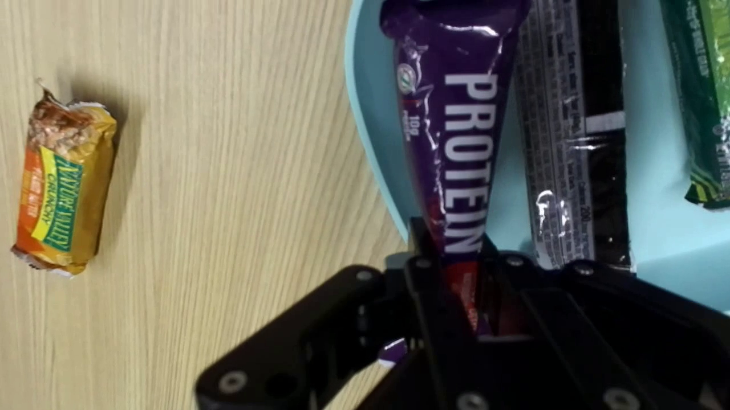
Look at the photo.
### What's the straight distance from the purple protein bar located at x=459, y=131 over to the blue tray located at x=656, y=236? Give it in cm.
Roughly 13.1 centimetres.

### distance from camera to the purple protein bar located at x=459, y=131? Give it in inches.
Roughly 4.7 inches.

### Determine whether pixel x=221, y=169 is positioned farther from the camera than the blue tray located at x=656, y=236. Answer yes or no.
Yes.

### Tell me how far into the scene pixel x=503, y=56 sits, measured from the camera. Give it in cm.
Roughly 11.0 centimetres.

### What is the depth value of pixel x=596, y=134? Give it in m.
Roughly 0.156 metres.

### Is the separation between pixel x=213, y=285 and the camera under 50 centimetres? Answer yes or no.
Yes.

